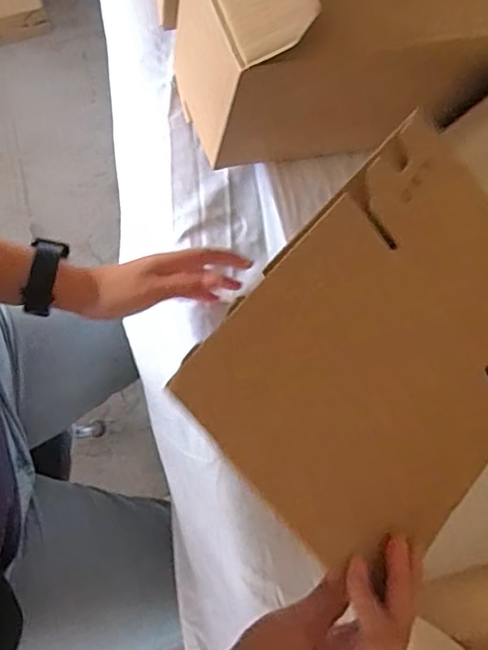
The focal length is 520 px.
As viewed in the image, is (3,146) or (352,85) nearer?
(352,85)

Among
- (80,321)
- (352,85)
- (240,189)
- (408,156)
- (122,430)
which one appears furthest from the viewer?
(122,430)

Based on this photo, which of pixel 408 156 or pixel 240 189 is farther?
pixel 240 189

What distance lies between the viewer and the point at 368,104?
0.42m

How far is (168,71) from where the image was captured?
0.51 meters

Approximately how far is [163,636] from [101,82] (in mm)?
1090

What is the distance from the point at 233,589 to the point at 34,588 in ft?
0.62

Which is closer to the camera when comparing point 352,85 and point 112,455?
point 352,85

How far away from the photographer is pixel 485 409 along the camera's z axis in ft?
1.32

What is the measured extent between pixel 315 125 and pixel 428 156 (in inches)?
4.48

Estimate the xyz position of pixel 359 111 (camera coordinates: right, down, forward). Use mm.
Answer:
(92, -182, 430)

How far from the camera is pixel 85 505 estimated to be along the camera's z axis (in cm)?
62.1

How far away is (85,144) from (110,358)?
2.371ft

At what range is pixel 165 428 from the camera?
551 millimetres

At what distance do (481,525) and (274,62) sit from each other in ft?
1.41

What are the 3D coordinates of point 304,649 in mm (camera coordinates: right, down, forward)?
(27, 180, 354)

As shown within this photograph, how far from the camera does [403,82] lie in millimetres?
409

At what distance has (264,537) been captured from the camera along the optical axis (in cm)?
49.4

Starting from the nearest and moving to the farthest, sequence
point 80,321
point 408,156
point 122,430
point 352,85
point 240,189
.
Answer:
point 408,156
point 352,85
point 240,189
point 80,321
point 122,430

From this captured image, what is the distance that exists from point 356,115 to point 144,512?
1.624 feet

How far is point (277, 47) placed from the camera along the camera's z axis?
34.0 centimetres

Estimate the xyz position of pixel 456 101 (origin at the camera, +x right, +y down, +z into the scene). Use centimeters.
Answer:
(17.3, -19.5, 45.1)

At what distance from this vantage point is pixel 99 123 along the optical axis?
43.98 inches
